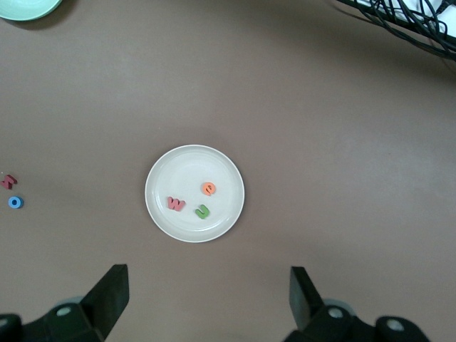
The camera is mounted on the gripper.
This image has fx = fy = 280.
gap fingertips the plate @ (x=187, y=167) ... 41.5 centimeters
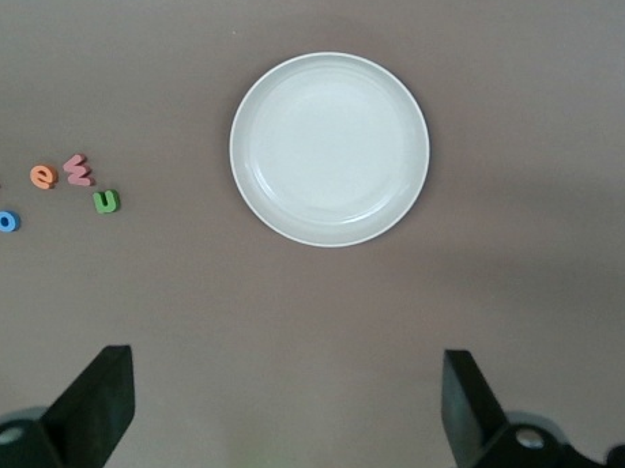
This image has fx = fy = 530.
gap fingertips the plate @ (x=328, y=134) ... 38.9 centimeters
